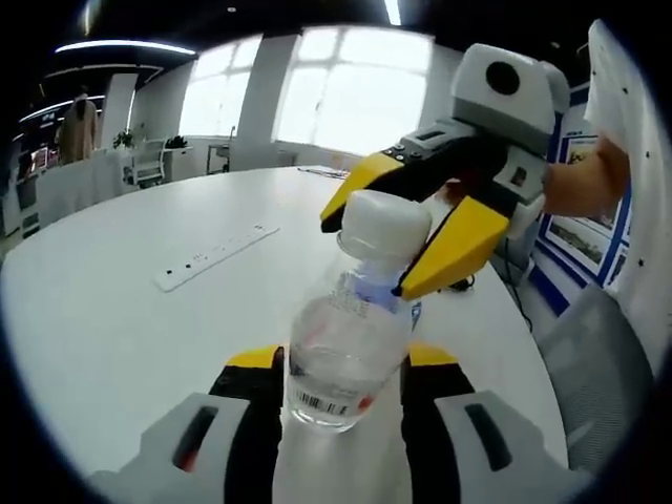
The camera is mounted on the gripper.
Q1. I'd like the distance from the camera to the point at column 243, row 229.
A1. 43cm

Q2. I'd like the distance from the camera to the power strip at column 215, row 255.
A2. 32cm

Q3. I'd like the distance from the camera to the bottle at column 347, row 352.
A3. 8cm

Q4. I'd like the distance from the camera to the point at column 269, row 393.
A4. 6cm

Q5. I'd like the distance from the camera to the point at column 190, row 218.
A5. 42cm

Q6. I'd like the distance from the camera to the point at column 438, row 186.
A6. 13cm

